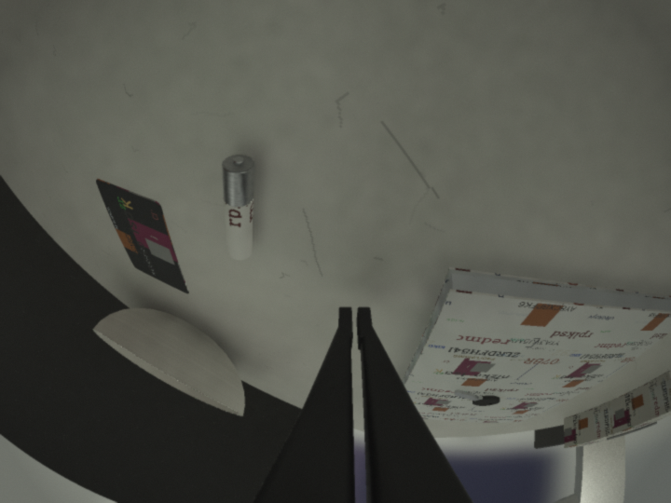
The key seen at 478,399 further away than the card seen at 143,234? Yes or no?
yes
Guess how far point 422,378 is from the lens. Measure in millimeters. Roughly is fine.
It's about 157mm away.
How big is the depth gap between point 265,352 and the bowl seen at 175,355 (millimeters)? Roughly is fine.
Depth difference is 50mm.
How far away from the viewer does point 219,191 sit (millimeters)? Roughly is fine.
It's 98mm away.
Taking depth into account, what's the distance between the key seen at 478,399 and point 219,191 (millimeters)? Roughly is fine.
Around 209mm.
Where along the depth axis is point 122,306, counting from the camera (millimeters)? Roughly is fine.
Point 122,306 sits about 421mm away.
Going by depth from the camera, is point 261,422 the nearer one relative to point 41,329? Yes or no?
no
